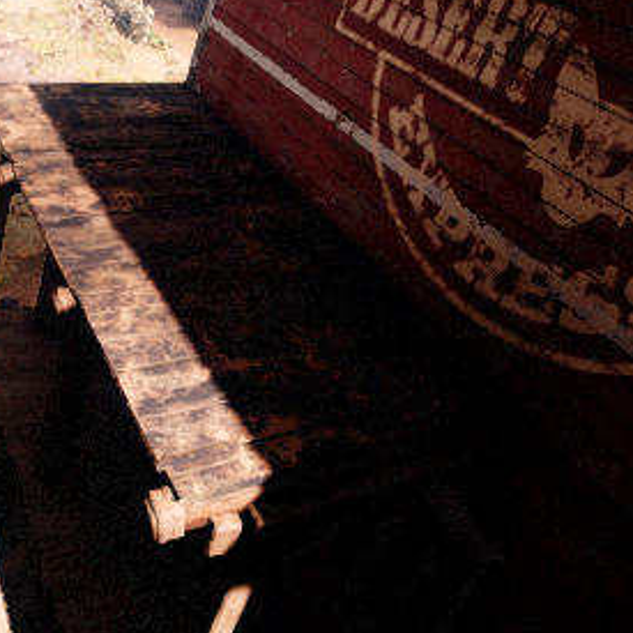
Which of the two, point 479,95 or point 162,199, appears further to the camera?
point 162,199

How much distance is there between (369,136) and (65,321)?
2822mm

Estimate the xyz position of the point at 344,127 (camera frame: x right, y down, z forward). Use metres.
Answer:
(0.24, -1.62, 6.38)

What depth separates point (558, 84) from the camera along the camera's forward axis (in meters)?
4.63

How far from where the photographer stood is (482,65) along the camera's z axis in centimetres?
516

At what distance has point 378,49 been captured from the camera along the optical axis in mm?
6072

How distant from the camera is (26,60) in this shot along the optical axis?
17448mm

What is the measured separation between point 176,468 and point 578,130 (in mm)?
3102

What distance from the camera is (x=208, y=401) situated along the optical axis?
4.29m

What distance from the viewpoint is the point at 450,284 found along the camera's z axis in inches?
209

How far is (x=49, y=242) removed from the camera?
18.0 ft

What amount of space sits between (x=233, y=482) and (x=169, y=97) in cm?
578

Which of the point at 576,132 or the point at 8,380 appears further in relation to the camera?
the point at 8,380

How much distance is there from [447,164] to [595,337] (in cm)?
176

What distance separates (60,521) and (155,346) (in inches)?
121

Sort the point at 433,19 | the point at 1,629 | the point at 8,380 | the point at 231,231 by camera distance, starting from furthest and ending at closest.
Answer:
1. the point at 8,380
2. the point at 231,231
3. the point at 433,19
4. the point at 1,629

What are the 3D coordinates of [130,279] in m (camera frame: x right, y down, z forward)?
(-1.30, -0.25, 5.21)

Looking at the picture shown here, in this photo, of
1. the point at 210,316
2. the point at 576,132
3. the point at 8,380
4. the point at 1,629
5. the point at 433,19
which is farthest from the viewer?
the point at 8,380

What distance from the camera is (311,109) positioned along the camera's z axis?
6.80m

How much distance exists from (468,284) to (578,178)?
3.48 feet

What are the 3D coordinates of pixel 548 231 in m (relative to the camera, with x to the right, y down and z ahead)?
(1.48, -0.54, 4.64)

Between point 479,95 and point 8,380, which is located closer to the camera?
point 479,95

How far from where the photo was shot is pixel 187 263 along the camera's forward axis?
18.1 feet
